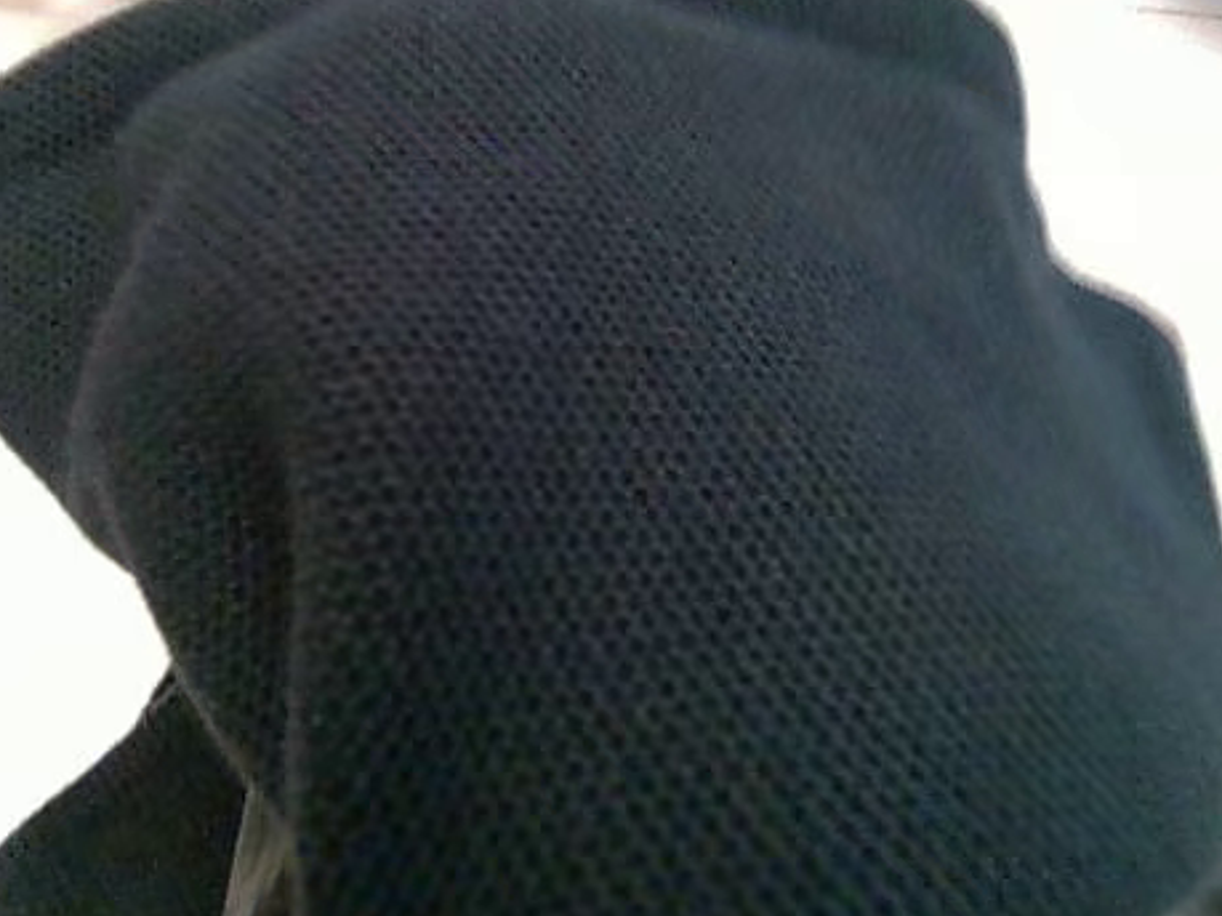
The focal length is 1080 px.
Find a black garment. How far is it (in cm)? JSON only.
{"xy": [557, 358], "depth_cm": 5.8}
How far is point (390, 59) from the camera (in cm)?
6.4
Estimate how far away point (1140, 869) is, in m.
0.062
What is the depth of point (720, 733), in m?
0.057
